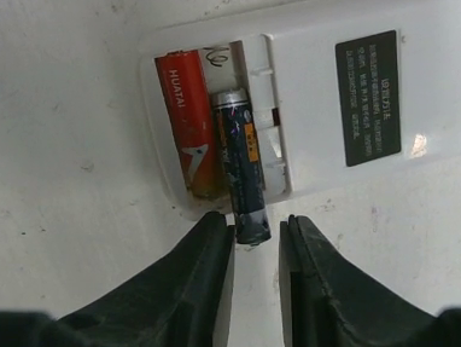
<question>When the reddish battery at x=182, y=115 and the remote control are slid together sideways, which edge of the remote control makes contact, left or right?</question>
<answer>Left.</answer>
<question>If the reddish battery at x=182, y=115 were turned to face toward the remote control, which way would it face in the image, left or right?</question>
<answer>Right.</answer>
